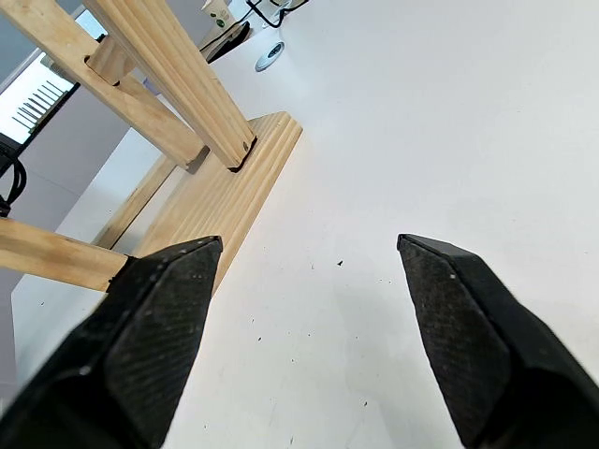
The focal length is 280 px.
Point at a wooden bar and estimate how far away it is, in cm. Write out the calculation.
Pixel: (32, 250)
Opposite edges: (51, 278), (64, 237)
Size in the image = sqrt((64 - 51)^2 + (278 - 237)^2) = 43 px
True size: about 3.7 cm
Distance = focal length * true size / size in the image = 280 * 3.7 / 43 = 24.1 cm
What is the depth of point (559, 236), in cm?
11.3
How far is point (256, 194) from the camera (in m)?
0.245
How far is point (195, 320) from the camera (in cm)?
8.0
